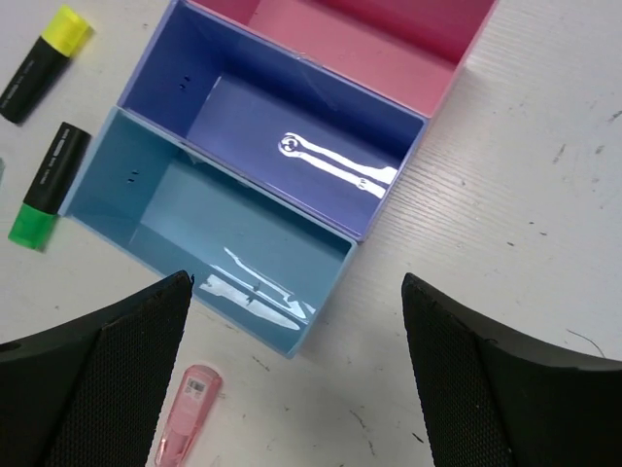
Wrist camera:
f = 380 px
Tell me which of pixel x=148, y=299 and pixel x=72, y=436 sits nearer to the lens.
Pixel x=72, y=436
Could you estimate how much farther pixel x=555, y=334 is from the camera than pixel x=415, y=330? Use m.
0.121 m
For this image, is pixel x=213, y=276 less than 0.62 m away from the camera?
Yes
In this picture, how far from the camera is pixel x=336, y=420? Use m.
0.272 m
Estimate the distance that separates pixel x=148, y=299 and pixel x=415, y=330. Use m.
0.087 m
